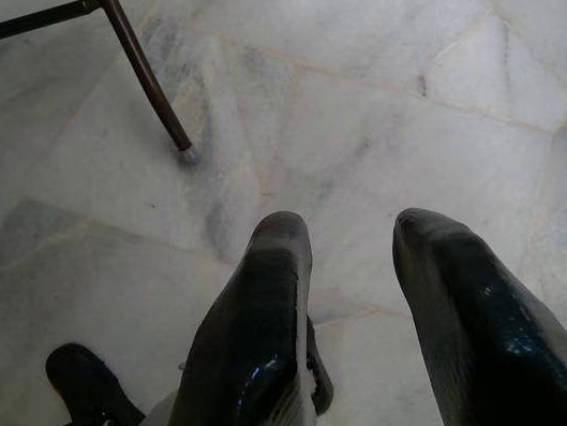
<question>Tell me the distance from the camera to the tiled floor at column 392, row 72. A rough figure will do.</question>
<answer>Approx. 65 cm</answer>
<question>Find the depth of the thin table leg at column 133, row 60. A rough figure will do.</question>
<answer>Approx. 56 cm</answer>
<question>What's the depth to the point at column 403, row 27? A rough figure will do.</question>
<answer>Approx. 65 cm</answer>
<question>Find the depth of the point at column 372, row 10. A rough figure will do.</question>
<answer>Approx. 66 cm</answer>
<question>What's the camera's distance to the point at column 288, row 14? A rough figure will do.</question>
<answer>Approx. 67 cm</answer>
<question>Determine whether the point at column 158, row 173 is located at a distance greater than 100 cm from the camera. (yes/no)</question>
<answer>No</answer>
